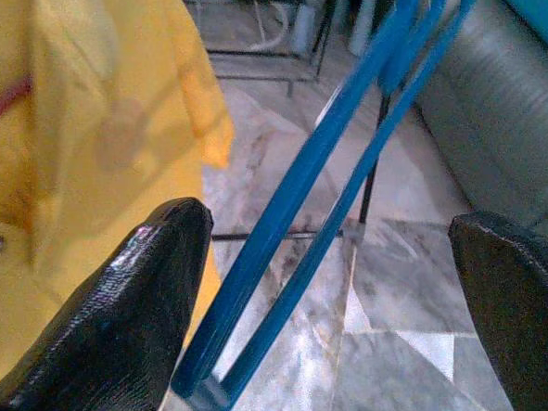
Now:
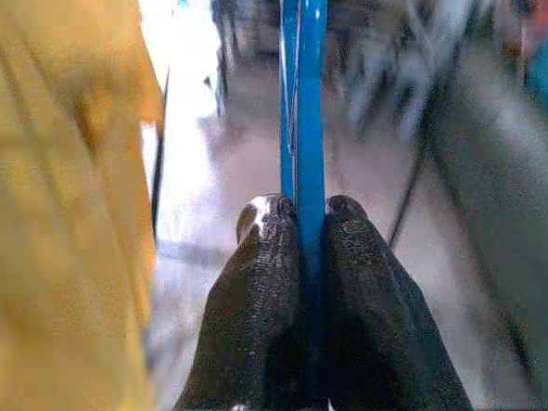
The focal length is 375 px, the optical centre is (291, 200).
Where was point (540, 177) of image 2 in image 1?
[510, 91]
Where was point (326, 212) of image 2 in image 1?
on the gripper
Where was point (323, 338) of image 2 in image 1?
on the gripper
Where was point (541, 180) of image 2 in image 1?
[512, 94]
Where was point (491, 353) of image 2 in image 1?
hidden
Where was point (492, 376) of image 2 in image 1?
hidden
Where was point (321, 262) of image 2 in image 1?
on the gripper
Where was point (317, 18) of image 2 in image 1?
moved
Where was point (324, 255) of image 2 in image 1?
on the gripper
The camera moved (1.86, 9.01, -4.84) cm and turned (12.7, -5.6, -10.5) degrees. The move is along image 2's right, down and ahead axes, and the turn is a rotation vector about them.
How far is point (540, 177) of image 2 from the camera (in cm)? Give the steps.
Same point in image 1: (510, 91)
Lens distortion: small
With the camera's turn undone = (510, 91) rotated by (-12.7, 5.6, 10.5) degrees = (565, 218)
Parallax in y = 218 - 177 = 41 px
Pixels from centre = 218 - 200 = 18 px
Depth = (focal length · move down - pixels from centre · move ahead) / parallax = (375 · 9.01 - 18 · (-4.84)) / 41 = (3378.75 - (-87.12)) / 41 = 3465.87 / 41 = 84.5 cm
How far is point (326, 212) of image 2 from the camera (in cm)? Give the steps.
Same point in image 1: it moves with the camera, so can't triangulate
Depth by eye ≈ 8.0 cm
